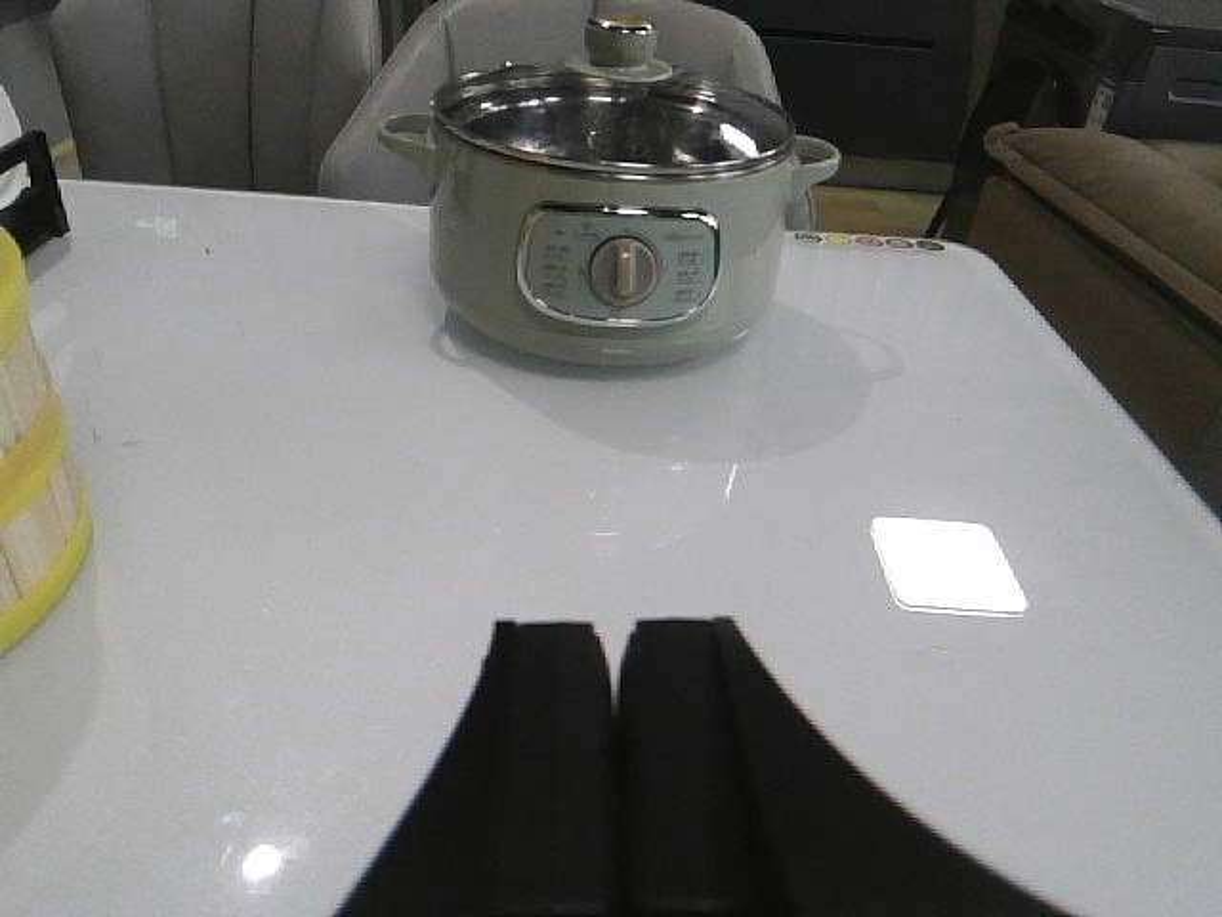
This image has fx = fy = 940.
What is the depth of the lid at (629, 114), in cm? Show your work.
True span ~ 23.4 cm
Edges: (461, 78), (790, 149)
Apparent span = sqrt((790 - 461)**2 + (149 - 78)**2) = 337 px
Depth = focal length * true span / apparent span = 940 * 23.4 / 337 = 65.3 cm
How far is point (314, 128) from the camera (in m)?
1.378
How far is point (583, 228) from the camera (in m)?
0.538
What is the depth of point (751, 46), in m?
0.935
